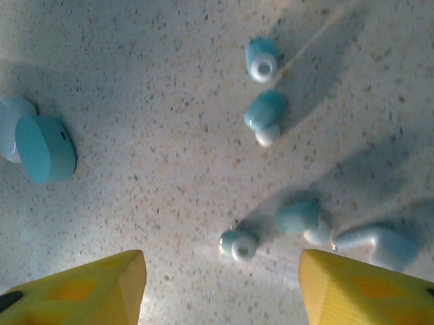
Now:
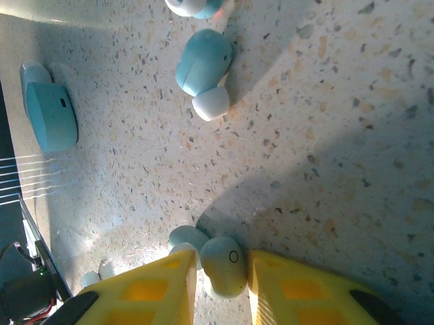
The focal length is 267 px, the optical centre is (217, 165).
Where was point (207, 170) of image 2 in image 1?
[253, 182]
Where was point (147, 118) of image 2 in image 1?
[187, 147]
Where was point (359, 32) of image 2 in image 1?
[364, 99]
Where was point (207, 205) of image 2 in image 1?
[252, 208]
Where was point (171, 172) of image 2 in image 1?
[213, 188]
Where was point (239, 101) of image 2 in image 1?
[284, 134]
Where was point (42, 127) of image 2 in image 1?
[44, 159]
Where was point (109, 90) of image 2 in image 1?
[136, 124]
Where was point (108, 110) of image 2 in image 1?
[131, 142]
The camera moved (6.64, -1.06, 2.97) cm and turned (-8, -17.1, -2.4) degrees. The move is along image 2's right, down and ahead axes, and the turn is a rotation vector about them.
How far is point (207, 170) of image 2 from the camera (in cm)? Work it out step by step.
In image 1: (253, 182)
Lens distortion: small
Without the rotation = (253, 182) rotated by (8, 17.1, 2.4) degrees = (340, 148)
Shift in x = 340 - 207 = 133 px
Pixels from centre = 340 - 217 = 123 px
Depth = (focal length * move right - pixels from centre * move ahead) / shift = (267 * 6.64 - 123 * 2.97) / 133 = (1772.88 - 365.31) / 133 = 1407.57 / 133 = 10.6 cm
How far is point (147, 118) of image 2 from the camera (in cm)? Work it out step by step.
In image 1: (187, 147)
Lens distortion: small
Without the rotation = (187, 147) rotated by (8, 17.1, 2.4) degrees = (269, 109)
Shift in x = 269 - 147 = 122 px
Pixels from centre = 269 - 217 = 52 px
Depth = (focal length * move right - pixels from centre * move ahead) / shift = (267 * 6.64 - 52 * 2.97) / 122 = (1772.88 - 154.44) / 122 = 1618.44 / 122 = 13.3 cm
